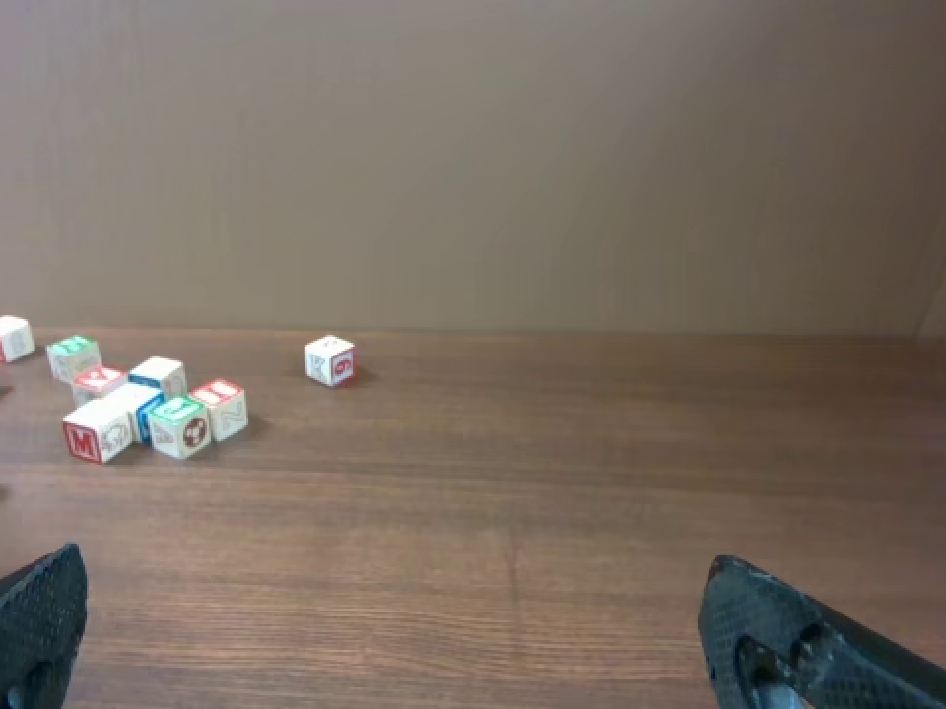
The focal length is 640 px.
**The green-sided wooden cube near (178, 416) — how wide is it in reality (meters)? Number only.**
0.038

